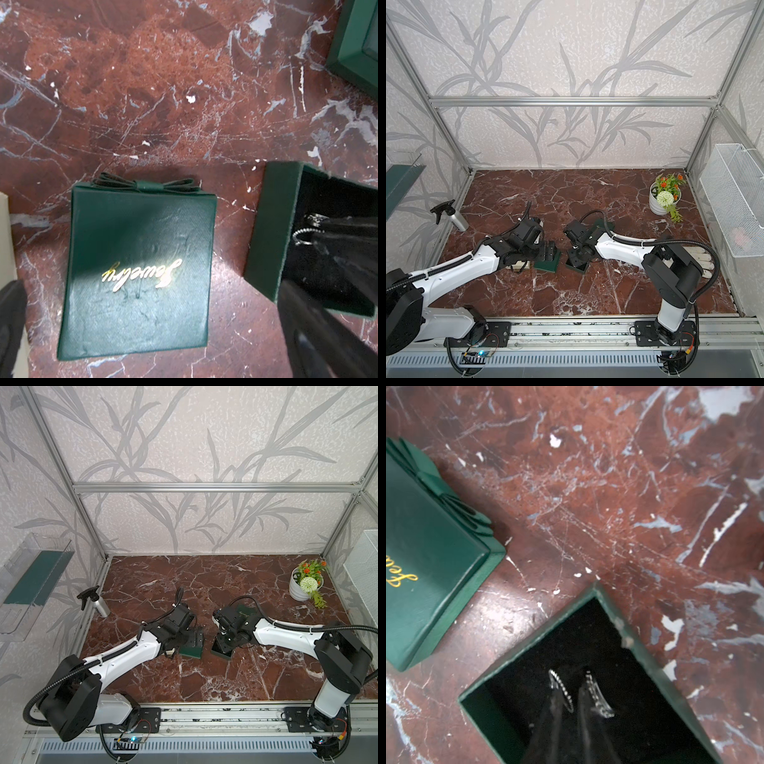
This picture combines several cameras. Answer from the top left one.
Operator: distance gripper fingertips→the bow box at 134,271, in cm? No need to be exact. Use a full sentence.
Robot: The bow box at 134,271 is located 5 cm from the end effector's fingertips.
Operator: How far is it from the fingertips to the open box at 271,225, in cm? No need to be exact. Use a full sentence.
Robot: The open box at 271,225 is located 10 cm from the end effector's fingertips.
